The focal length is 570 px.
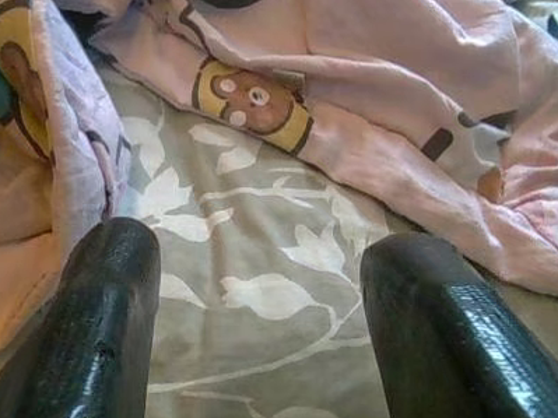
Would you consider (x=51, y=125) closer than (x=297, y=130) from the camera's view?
Yes

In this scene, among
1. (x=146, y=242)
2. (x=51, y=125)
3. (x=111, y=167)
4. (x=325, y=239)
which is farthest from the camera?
(x=325, y=239)

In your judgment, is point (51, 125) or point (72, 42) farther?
point (72, 42)

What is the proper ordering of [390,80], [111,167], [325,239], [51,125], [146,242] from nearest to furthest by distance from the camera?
[146,242] → [51,125] → [111,167] → [325,239] → [390,80]

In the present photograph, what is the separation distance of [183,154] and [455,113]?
0.151m

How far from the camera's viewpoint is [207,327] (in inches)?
9.96

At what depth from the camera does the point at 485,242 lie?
0.304 metres

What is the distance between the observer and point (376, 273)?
101mm

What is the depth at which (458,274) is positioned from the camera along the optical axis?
0.083 metres

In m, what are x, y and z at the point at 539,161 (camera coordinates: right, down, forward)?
(0.146, -0.026, 0.335)

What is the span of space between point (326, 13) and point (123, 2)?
122 millimetres

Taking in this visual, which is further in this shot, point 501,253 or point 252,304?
point 501,253

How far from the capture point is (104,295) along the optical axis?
0.071 meters

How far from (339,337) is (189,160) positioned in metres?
0.125

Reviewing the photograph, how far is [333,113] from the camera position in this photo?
33.2 cm

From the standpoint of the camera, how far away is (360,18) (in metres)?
0.346

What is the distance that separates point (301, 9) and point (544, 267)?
0.205m

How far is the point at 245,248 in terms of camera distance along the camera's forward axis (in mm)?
281

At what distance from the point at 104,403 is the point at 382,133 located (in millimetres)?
286

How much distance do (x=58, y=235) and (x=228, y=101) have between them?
0.151 m

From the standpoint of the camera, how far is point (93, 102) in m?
0.244

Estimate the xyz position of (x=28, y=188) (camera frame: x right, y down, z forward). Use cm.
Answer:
(-10.7, -0.9, 23.2)

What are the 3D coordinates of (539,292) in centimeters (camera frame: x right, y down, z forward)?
(13.2, 4.3, 30.1)
